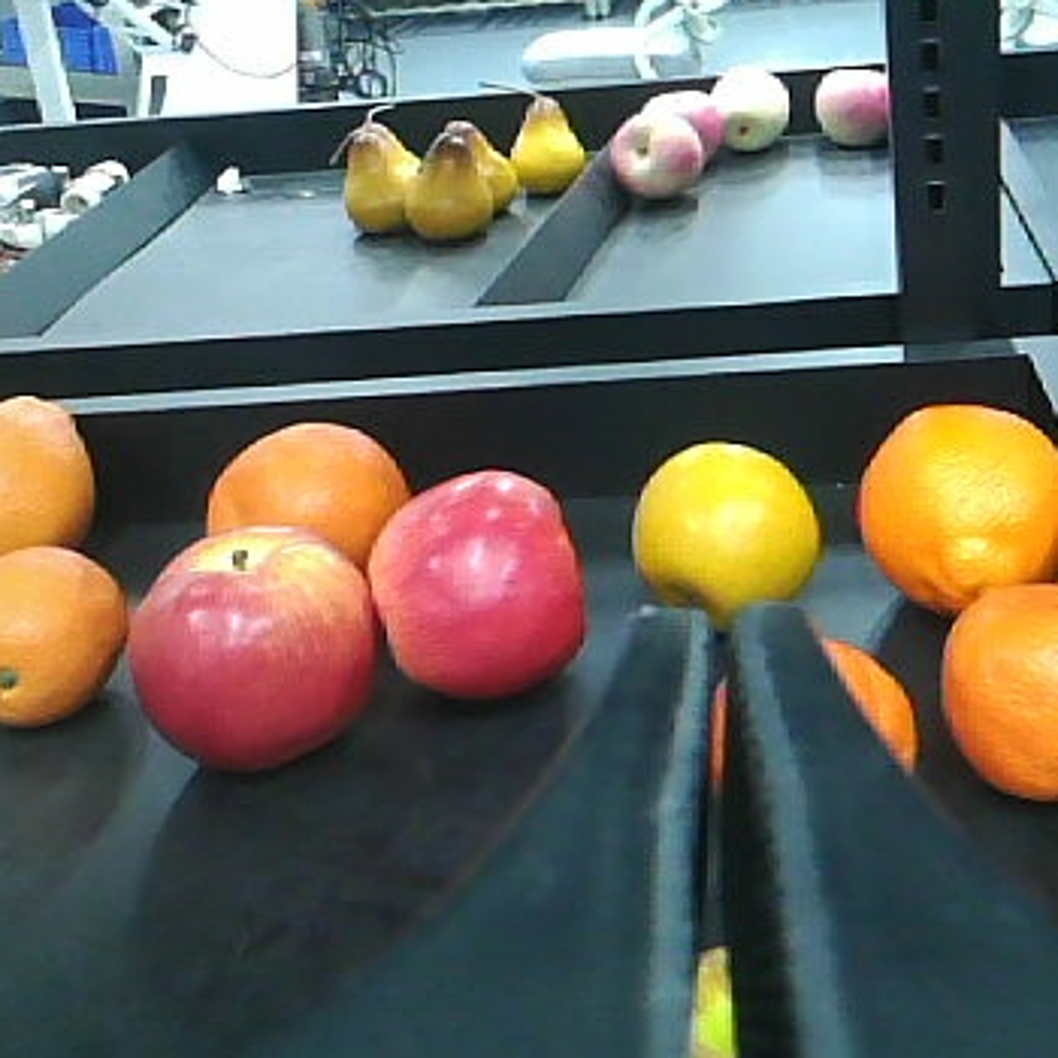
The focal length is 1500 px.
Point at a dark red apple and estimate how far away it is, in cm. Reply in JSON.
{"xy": [255, 636], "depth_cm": 57.1}
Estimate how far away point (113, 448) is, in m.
0.818
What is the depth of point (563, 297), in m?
1.142
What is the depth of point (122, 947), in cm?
51.7
